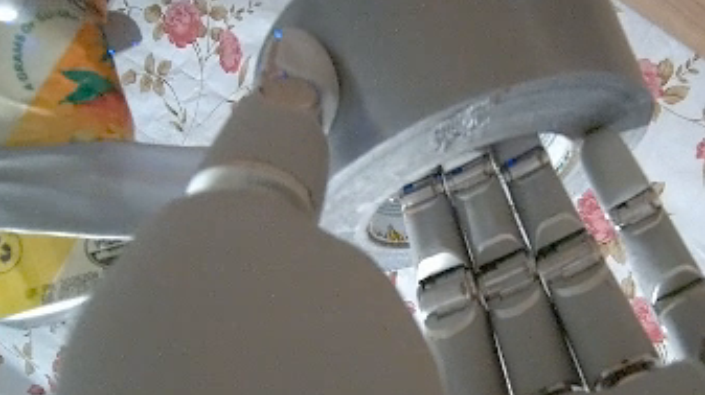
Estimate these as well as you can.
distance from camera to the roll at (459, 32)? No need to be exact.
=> 11 centimeters.
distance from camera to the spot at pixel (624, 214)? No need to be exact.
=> 11 centimeters.
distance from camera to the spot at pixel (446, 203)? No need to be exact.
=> 12 centimeters.
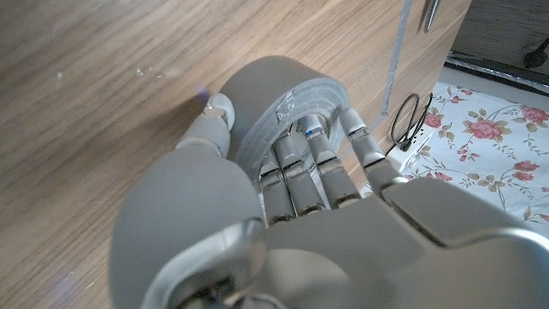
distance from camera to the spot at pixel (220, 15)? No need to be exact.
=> 13 centimeters.
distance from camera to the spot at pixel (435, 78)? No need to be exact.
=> 48 centimeters.
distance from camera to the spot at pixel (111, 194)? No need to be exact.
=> 14 centimeters.
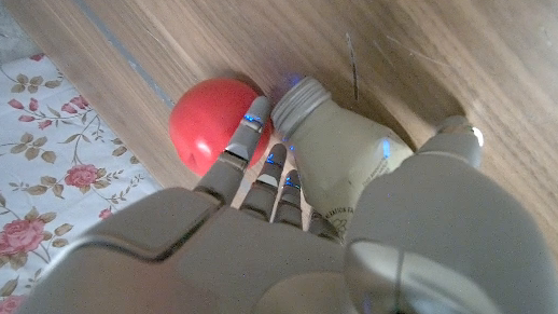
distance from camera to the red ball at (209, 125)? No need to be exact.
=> 16 centimeters.
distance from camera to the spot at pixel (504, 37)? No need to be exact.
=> 9 centimeters.
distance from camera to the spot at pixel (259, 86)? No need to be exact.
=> 18 centimeters.
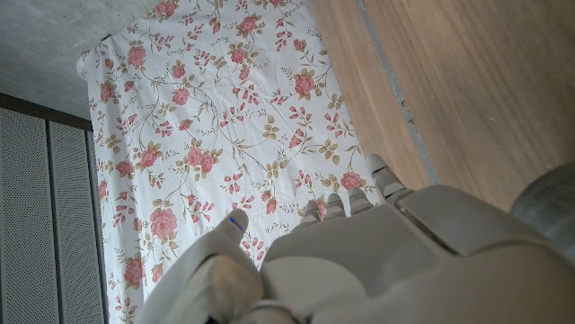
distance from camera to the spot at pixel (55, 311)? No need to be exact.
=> 96 centimeters.
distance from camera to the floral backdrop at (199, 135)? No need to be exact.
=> 61 centimeters.
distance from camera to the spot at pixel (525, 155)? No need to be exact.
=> 13 centimeters.
